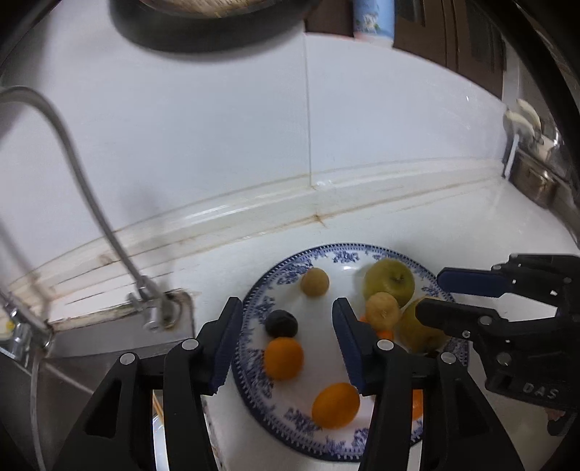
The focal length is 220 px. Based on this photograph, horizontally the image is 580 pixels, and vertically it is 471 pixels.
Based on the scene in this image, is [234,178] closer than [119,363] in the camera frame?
No

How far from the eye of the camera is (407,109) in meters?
0.26

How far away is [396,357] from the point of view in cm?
6.8

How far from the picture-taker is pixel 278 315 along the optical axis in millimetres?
183

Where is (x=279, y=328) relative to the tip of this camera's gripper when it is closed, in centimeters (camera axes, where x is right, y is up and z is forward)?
(-0.6, -3.3, 4.5)

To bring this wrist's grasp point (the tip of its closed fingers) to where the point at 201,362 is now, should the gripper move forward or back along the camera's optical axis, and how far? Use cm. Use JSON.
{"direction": "back", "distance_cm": 6.0}

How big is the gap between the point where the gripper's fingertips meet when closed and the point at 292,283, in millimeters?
94

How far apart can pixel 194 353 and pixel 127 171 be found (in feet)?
0.75

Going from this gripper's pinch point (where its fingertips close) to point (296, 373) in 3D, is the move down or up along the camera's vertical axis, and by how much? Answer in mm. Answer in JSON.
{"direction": "down", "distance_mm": 62}

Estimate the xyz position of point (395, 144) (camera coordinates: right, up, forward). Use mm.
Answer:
(168, 158, 292)

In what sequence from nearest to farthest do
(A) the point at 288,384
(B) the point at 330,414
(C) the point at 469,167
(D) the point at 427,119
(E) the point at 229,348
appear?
(E) the point at 229,348 → (B) the point at 330,414 → (A) the point at 288,384 → (D) the point at 427,119 → (C) the point at 469,167

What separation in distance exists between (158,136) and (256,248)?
180 mm

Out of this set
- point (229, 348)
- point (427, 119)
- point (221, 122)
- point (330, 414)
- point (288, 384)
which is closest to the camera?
point (229, 348)

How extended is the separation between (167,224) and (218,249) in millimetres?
75

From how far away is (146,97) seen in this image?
0.15 metres

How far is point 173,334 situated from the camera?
210 millimetres

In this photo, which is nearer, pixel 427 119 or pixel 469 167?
pixel 427 119

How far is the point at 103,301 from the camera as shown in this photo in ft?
0.74

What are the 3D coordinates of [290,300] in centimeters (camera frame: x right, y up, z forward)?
(0.3, -5.3, 21.1)

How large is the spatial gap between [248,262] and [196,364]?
19.5 cm

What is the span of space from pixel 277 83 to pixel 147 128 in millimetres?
147

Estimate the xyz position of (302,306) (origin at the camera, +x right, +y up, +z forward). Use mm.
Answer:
(15, -58, 207)

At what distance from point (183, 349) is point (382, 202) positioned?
347 mm

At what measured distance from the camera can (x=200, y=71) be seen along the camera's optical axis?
15.9 cm

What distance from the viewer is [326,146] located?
10.42 inches

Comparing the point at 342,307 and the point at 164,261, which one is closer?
the point at 342,307

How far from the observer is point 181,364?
6.4 cm
